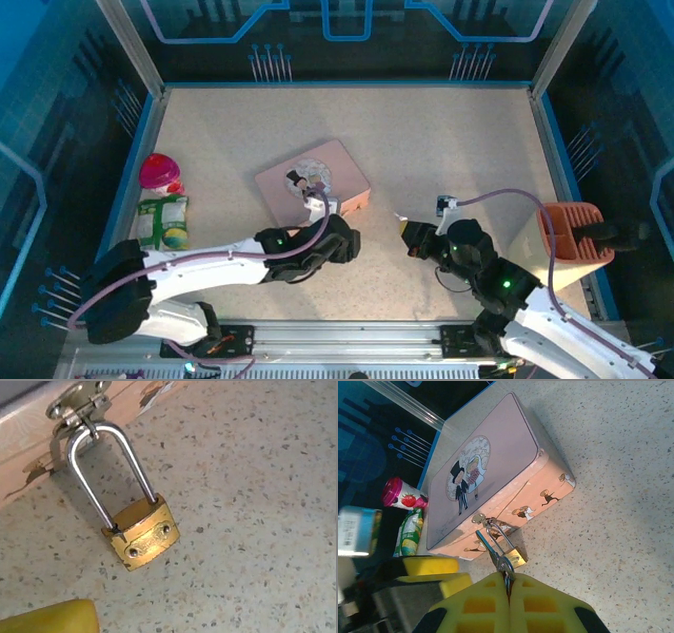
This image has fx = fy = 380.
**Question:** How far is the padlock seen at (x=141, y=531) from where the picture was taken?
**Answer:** 6.5 in

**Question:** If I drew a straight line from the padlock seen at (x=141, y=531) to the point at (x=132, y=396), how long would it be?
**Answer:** 2.3 in

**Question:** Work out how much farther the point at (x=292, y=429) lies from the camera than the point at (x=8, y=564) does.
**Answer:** 1.4 in

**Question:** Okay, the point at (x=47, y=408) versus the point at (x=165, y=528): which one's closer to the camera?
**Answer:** The point at (x=47, y=408)

